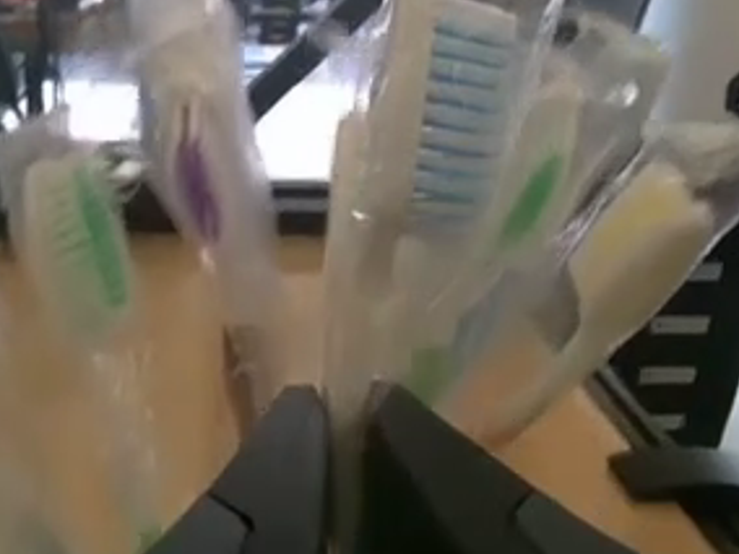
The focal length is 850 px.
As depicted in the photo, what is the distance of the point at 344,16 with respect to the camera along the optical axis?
54.0 centimetres

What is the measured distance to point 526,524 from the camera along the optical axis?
7.1 centimetres

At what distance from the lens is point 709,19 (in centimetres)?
392.7

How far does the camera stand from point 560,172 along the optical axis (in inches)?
5.63

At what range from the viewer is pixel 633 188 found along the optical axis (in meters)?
0.145

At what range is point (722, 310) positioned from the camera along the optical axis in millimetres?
653

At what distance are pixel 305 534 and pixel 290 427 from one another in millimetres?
24

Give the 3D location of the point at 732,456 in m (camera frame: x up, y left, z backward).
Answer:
(-0.073, -0.145, -0.361)

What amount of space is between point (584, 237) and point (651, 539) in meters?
0.210

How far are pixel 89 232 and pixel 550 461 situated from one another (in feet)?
0.901

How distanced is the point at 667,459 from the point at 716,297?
32.5 cm

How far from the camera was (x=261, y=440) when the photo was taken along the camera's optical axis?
0.087m

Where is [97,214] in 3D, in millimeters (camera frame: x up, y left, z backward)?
(10, 44, -131)

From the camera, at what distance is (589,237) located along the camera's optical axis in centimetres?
15.1

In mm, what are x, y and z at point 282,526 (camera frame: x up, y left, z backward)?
(-20, 7, -68)

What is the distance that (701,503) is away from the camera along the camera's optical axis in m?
0.344
